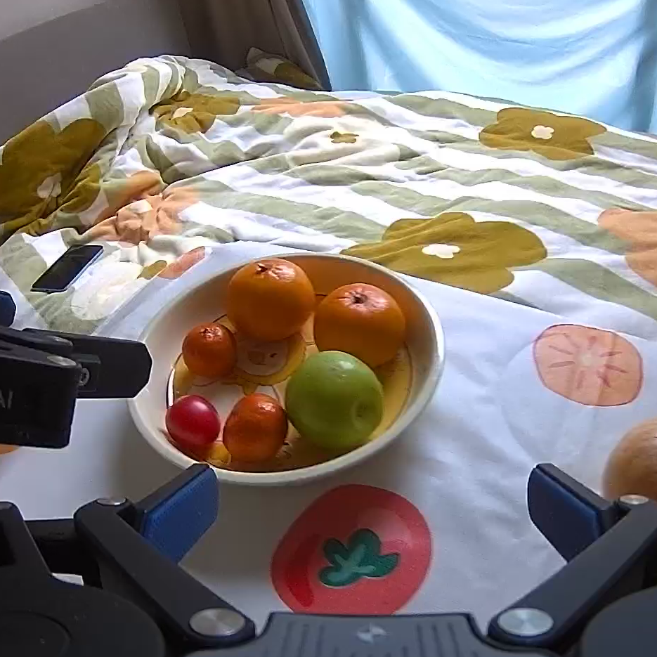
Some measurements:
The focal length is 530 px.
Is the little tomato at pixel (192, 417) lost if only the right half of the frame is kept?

yes

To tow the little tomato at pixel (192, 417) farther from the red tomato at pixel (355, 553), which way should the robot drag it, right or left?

left

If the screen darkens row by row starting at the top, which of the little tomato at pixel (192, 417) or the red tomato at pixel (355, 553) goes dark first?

the little tomato

